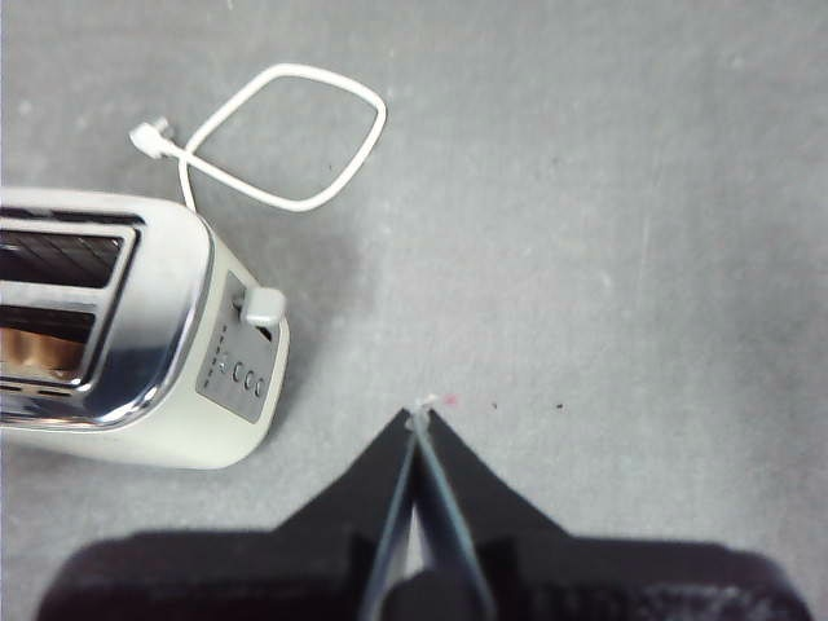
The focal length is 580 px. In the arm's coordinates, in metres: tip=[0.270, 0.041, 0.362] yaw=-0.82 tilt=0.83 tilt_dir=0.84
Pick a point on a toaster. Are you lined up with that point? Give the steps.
Toaster: at (145, 346)
Spot straight below the gripper: (464, 541)
Offset right in the image ≈ -0.176 m
Offset up in the image ≈ 0.092 m
Image right, in the arm's axes = (cos(yaw), sin(yaw)) = (cos(-0.82), sin(-0.82)) = (0.682, -0.731)
Image up, in the arm's axes = (-sin(yaw), cos(yaw)) = (0.731, 0.682)
Move = offset right × image right + offset up × image up = -0.176 × (0.682, -0.731) + 0.092 × (0.731, 0.682) = (-0.053, 0.191) m
Target = tip + move = (0.270, 0.041) + (-0.053, 0.191) = (0.217, 0.232) m
Distance to move = √((-0.053)² + 0.191²) = 0.198 m
Lined up (within 0.02 m)? 0.198 ≥ 0.02, so no
